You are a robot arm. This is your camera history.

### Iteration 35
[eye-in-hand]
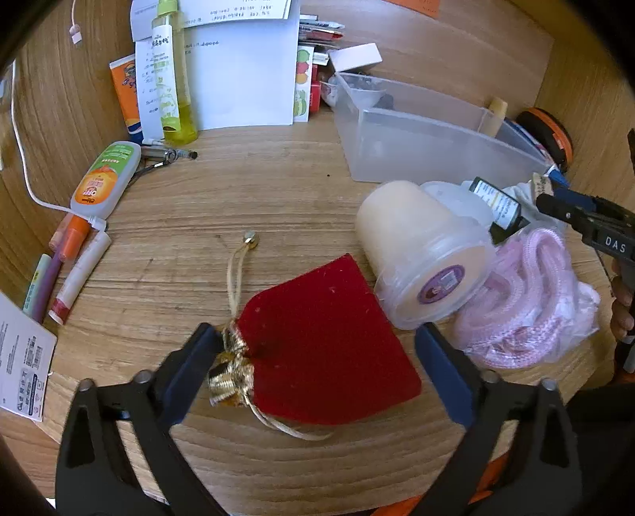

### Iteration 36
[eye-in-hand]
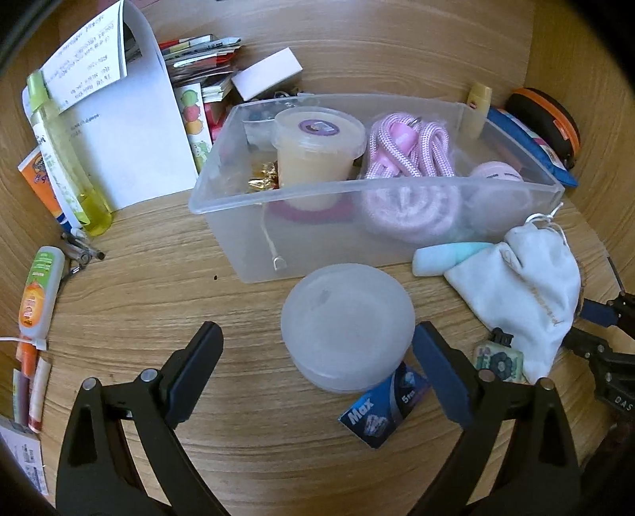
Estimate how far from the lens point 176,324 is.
~14.0 centimetres
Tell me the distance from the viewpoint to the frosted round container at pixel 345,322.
~10.9 centimetres
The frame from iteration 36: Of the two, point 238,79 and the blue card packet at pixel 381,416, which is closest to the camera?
the blue card packet at pixel 381,416
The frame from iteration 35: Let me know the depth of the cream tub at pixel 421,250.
~9.4 centimetres
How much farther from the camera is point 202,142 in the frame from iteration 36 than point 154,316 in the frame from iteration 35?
8.6 centimetres
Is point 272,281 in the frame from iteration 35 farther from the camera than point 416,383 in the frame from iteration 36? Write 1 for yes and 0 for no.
1
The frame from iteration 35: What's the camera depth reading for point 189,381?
~7.3 centimetres
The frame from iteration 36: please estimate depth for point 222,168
~14.0 centimetres
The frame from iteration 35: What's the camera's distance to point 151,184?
~19.5 centimetres
